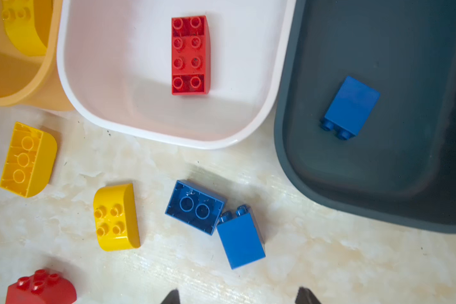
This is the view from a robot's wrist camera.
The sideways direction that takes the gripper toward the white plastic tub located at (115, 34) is left.
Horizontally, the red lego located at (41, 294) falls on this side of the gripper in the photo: left
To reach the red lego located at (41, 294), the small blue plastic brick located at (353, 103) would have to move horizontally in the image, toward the left.
